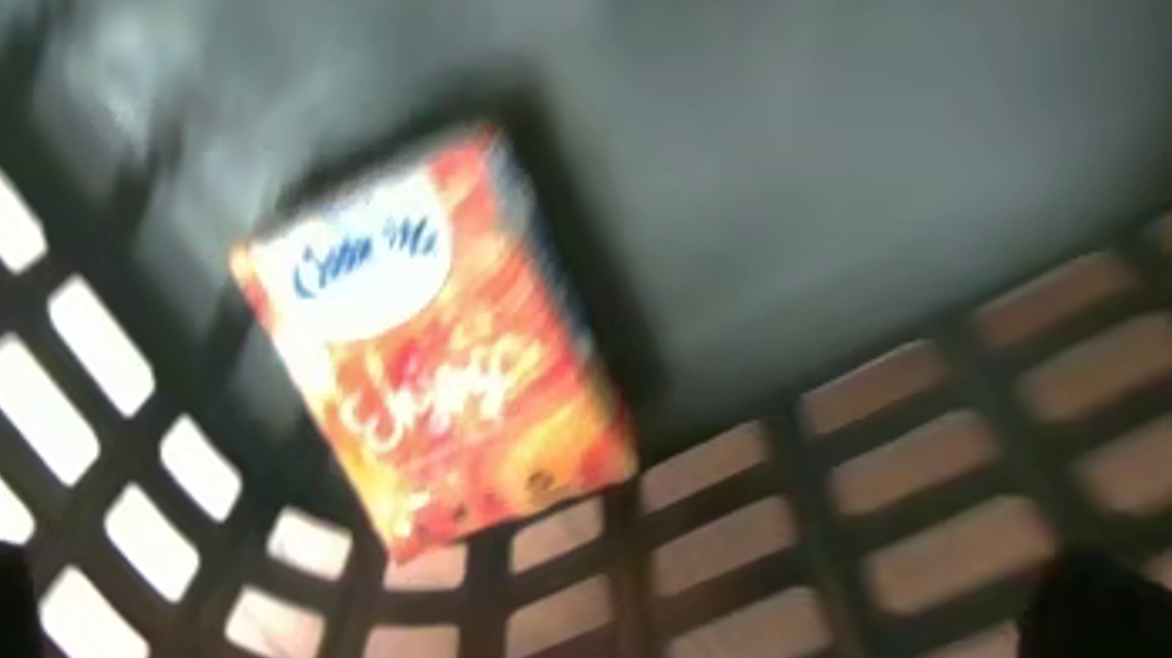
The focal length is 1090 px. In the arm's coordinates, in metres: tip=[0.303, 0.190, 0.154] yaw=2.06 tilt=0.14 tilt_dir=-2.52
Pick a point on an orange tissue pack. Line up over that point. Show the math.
Orange tissue pack: at (401, 283)
Spot straight below the gripper: (531, 208)
Error right in the image ≈ -0.024 m
Error up in the image ≈ -0.012 m
Image right, in the arm's axes = (cos(yaw), sin(yaw)) = (cos(2.06), sin(2.06)) = (-0.470, 0.883)
Image up, in the arm's axes = (-sin(yaw), cos(yaw)) = (-0.883, -0.470)
Move = error right × image right + error up × image up = -0.024 × (-0.470, 0.883) + (-0.012) × (-0.883, -0.470) = (0.022, -0.016) m
New position = tip + move = (0.303, 0.190) + (0.022, -0.016) = (0.325, 0.174) m
Distance to move = √(0.022² + (-0.016)²) = 0.027 m
Lined up before moving (within 0.02 m)? 0.027 ≥ 0.02, so no
